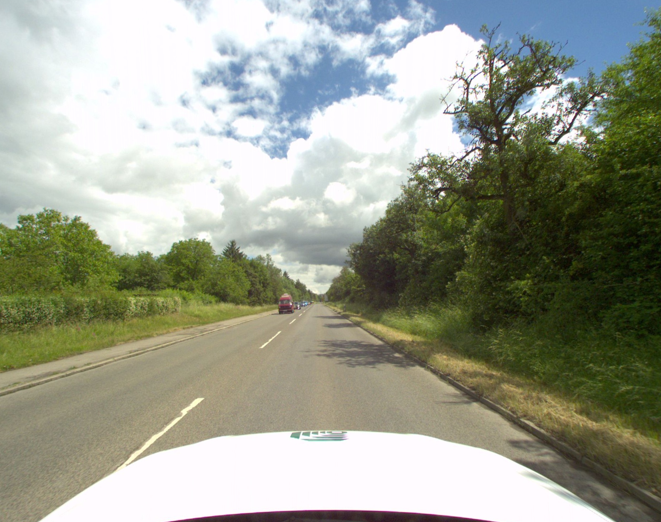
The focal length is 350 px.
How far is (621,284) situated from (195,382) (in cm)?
909

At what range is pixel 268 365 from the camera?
317 inches

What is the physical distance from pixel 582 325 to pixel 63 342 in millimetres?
17355

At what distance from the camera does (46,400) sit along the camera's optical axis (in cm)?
562

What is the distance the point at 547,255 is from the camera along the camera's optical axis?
9.96 meters

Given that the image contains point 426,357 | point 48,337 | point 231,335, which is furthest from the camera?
point 231,335

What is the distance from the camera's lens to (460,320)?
13.0m

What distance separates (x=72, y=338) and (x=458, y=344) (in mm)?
15209

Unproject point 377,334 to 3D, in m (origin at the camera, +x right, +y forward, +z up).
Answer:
(1.90, 14.22, -3.03)

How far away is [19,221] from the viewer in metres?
23.9

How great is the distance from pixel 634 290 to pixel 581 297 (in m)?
1.19

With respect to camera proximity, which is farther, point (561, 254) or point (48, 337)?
point (48, 337)

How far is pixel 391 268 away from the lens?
28.9 m

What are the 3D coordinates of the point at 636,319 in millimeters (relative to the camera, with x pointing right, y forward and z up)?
(6027, 7114, -1172)

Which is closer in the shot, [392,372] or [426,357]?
[392,372]

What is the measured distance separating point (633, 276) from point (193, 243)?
69594mm

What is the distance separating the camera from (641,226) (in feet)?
25.1

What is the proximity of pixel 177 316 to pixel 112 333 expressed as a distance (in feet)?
36.2

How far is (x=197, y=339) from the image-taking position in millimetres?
15516

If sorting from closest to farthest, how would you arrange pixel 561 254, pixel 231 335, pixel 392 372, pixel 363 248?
pixel 392 372
pixel 561 254
pixel 231 335
pixel 363 248

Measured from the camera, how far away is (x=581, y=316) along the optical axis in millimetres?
8368

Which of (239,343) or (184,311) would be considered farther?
(184,311)

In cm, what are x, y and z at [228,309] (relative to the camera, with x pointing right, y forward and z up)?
(-1336, 4433, -629)
